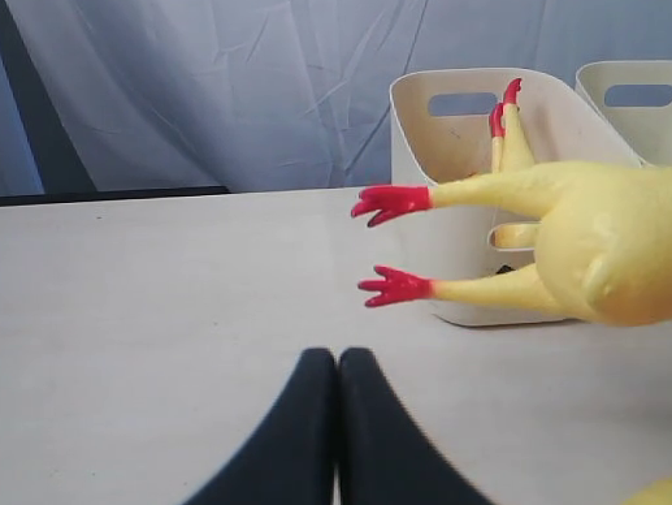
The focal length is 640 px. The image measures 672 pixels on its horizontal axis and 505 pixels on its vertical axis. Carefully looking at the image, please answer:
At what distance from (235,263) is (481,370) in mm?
257

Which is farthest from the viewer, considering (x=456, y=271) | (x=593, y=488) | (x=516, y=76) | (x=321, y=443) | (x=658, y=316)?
(x=516, y=76)

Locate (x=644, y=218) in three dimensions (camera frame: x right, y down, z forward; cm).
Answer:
(12.1, -1.4, 25.3)

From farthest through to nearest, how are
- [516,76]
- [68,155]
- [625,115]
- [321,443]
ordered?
[68,155] > [625,115] > [516,76] > [321,443]

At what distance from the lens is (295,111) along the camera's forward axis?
85.2cm

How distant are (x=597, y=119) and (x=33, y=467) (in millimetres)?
532

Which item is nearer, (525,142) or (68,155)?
(525,142)

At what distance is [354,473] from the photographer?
0.081 meters

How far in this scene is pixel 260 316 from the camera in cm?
57.7

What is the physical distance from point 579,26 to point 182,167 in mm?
604

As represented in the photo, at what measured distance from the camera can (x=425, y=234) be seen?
53.6 centimetres

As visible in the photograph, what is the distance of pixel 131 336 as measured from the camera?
0.557 metres

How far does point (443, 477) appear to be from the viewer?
0.077 m

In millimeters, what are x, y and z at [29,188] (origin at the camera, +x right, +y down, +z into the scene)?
(-531, -112, 1109)

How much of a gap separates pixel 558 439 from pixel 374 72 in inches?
20.05

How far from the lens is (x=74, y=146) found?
986 mm

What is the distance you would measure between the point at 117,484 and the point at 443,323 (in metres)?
0.290

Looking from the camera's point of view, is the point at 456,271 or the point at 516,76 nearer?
the point at 456,271

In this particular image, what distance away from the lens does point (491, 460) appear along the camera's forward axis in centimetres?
46.4

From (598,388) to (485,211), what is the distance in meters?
0.173

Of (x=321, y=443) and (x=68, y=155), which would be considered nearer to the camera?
(x=321, y=443)

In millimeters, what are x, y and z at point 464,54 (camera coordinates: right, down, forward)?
(163, -251, 803)

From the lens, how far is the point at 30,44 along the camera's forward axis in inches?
33.87
